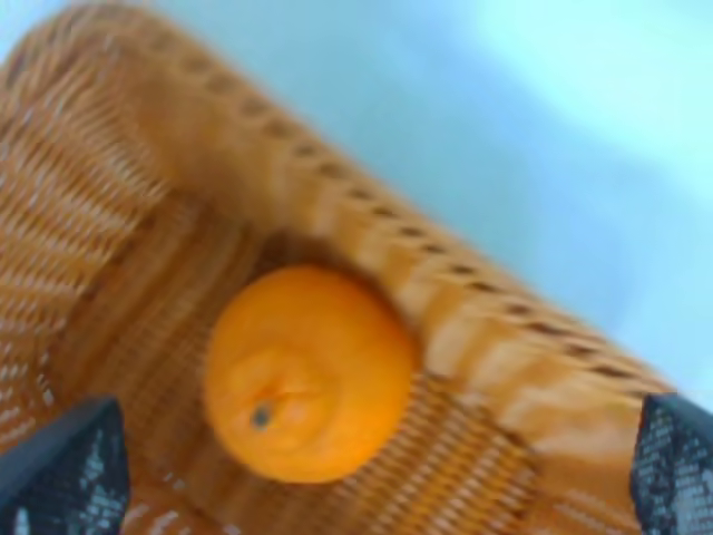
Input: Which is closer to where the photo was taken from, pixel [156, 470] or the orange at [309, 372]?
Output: The orange at [309, 372] is the nearer one.
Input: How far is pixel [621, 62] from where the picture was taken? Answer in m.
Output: Close to 0.294 meters.
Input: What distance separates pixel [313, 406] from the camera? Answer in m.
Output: 0.234 meters or so.
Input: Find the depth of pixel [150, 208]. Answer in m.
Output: Looks like 0.297 meters.
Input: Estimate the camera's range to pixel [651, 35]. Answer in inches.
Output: The camera is 11.6 inches from pixel [651, 35].
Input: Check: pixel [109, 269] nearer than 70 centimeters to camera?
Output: Yes
